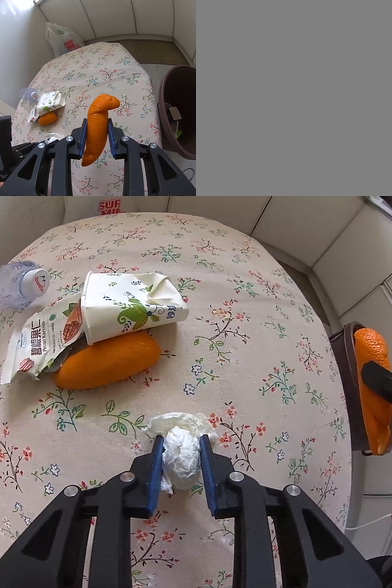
the crumpled white tissue @ (x=181, y=456) distance to camera (inches):
4.1
point (x=233, y=452) distance from lens (inches):
5.7
depth excess of the floral tablecloth @ (x=247, y=295) over the crushed paper cup @ (x=131, y=307) (inches):
3.7
